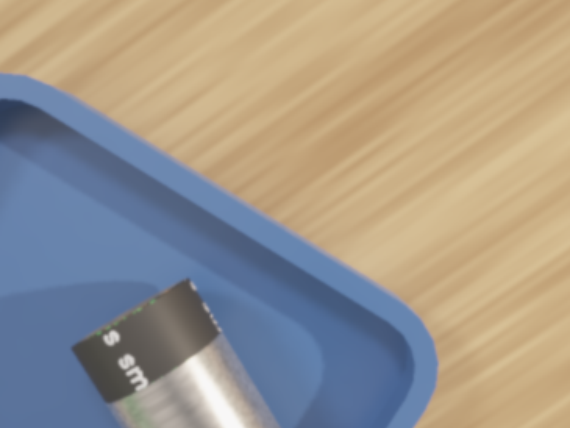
Measured from the camera, the closer of the tray at (x=0, y=402) and the battery at (x=194, y=417) is the battery.
The distance between the lens and pixel (x=291, y=370) is 17.8 centimetres.
Straight-line distance, pixel (x=264, y=117) to the battery at (x=194, y=417): 8.1 centimetres.
